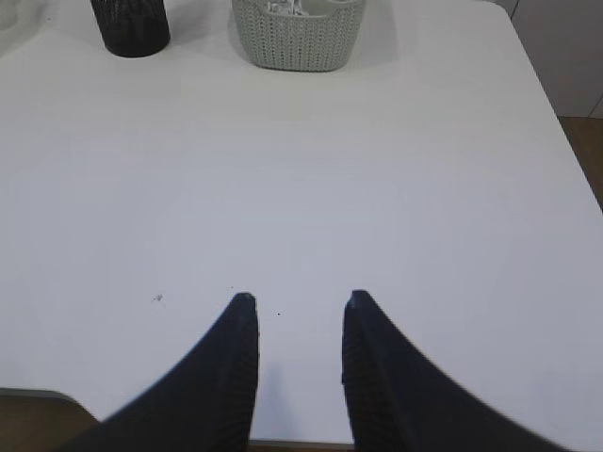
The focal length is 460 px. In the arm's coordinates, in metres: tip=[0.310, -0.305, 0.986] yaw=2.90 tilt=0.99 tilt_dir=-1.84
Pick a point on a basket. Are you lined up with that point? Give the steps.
Basket: at (315, 42)
Where the gripper would land if lowered straight down: (279, 423)
Offset right in the image: about 0.036 m
Offset up in the image: about 0.380 m
Image right, in the arm's axes = (cos(yaw), sin(yaw)) = (cos(2.90), sin(2.90)) = (-0.971, 0.239)
Image up, in the arm's axes = (-sin(yaw), cos(yaw)) = (-0.239, -0.971)
Move = offset right * image right + offset up * image up = 0.036 * (-0.971, 0.239) + 0.380 * (-0.239, -0.971) = (-0.126, -0.360) m
Goal = tip + move = (0.310, -0.305) + (-0.126, -0.360) = (0.184, -0.665) m
Length of the move = sqrt((-0.126)^2 + (-0.360)^2) = 0.381 m
Lined up (within 0.02 m)? 0.381 >= 0.02, so no
